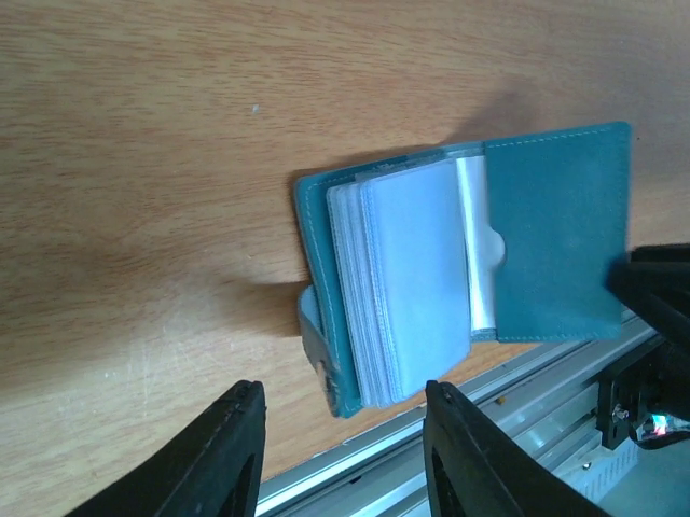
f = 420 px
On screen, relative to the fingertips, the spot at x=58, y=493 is lower.
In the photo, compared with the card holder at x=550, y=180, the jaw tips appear lower.
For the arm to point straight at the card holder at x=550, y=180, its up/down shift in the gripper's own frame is 0.8 inches up.
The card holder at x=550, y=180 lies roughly 5.7 inches from the fingertips.
